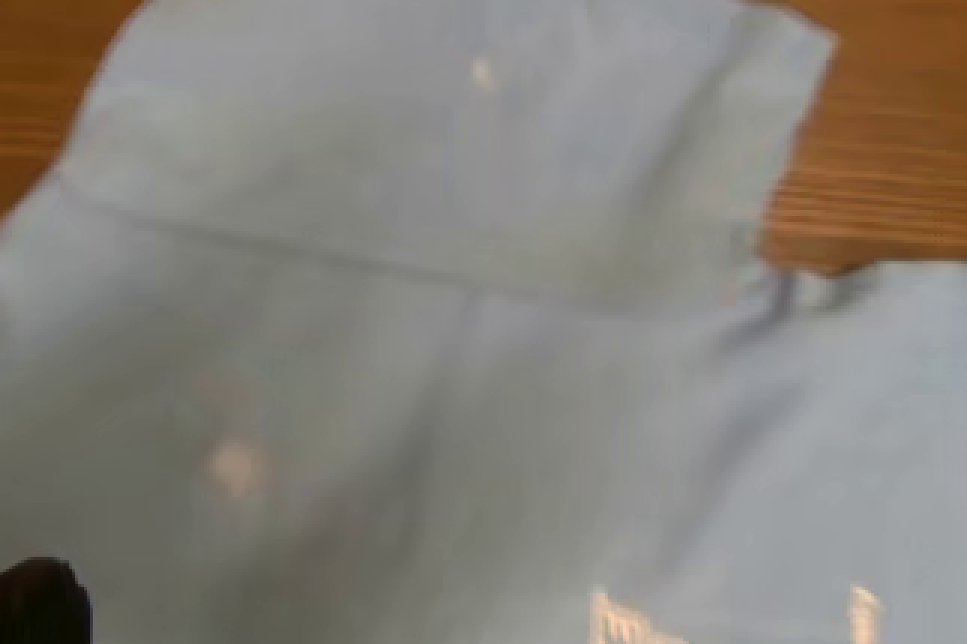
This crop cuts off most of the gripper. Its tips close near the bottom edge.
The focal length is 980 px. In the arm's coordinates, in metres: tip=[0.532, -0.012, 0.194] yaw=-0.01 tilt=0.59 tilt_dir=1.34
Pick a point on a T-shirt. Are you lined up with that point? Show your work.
T-shirt: pixel (543, 504)
Spot straight below the gripper: (438, 460)
Error right in the image ≈ 0.033 m
Error up in the image ≈ -0.014 m
Image right, in the arm's axes = (cos(yaw), sin(yaw)) = (cos(-0.01), sin(-0.01)) = (1.000, -0.010)
Image up, in the arm's axes = (-sin(yaw), cos(yaw)) = (0.010, 1.000)
Move = error right × image right + error up × image up = 0.033 × (1.000, -0.010) + (-0.014) × (0.010, 1.000) = (0.033, -0.014) m
New position = tip + move = (0.532, -0.012) + (0.033, -0.014) = (0.565, -0.026) m
Distance to move = √(0.033² + (-0.014)²) = 0.036 m
Lined up (within 0.02 m)? 0.036 ≥ 0.02, so no
